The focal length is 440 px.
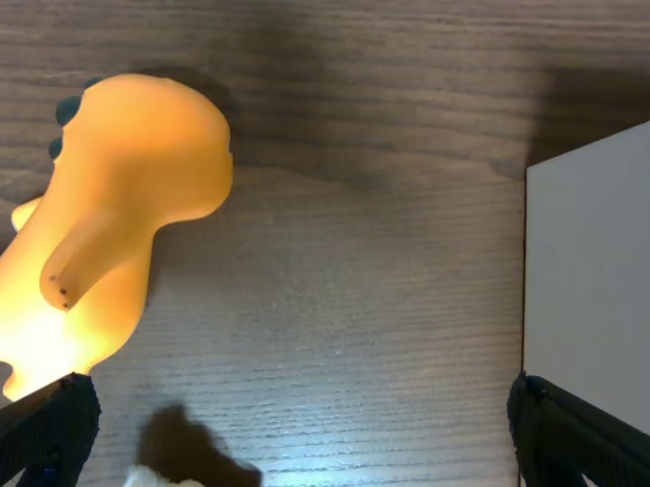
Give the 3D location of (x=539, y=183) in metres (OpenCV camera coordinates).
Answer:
(0.111, -0.031, 0.234)

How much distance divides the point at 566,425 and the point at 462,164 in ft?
0.603

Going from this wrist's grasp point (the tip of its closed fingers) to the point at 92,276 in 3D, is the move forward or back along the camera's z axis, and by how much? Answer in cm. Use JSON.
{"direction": "forward", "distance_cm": 4.5}

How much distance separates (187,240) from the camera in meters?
0.218

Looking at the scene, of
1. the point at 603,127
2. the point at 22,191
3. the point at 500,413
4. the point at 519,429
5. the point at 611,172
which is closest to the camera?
the point at 519,429

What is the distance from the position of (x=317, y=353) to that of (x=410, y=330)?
1.99 inches

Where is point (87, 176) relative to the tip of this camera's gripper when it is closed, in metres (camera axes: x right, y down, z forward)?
(-0.080, -0.058, 0.059)

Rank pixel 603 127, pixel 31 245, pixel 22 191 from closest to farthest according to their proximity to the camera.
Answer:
pixel 31 245, pixel 22 191, pixel 603 127

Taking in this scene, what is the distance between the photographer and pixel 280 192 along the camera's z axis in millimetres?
227

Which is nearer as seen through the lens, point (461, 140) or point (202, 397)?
point (202, 397)

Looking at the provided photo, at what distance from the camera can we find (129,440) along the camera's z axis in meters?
0.207

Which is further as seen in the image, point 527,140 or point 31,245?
point 527,140

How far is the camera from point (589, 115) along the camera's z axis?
10.17 inches

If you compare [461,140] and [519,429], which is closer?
[519,429]

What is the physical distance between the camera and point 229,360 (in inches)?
8.53

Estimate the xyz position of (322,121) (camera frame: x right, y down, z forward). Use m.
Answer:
(-0.001, -0.065, 0.233)

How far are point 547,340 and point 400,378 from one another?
7.4 centimetres

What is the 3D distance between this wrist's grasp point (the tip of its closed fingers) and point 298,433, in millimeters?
139

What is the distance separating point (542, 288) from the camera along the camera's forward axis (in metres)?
0.228

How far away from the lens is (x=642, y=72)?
0.872 ft

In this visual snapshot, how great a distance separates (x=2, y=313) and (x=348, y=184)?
0.162m

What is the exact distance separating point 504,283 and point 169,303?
0.176m

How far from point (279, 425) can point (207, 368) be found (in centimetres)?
4.6

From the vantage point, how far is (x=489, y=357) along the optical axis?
9.38 inches

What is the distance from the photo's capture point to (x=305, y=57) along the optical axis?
0.234 meters

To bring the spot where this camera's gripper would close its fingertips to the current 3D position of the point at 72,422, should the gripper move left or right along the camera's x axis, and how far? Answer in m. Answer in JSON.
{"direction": "left", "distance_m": 0.043}

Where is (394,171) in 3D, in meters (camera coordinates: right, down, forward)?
(0.037, -0.039, 0.237)
